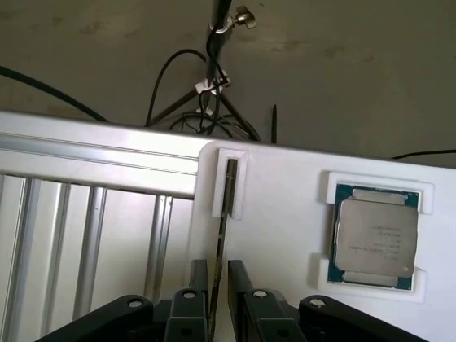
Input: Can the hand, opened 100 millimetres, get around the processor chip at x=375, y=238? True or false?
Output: true
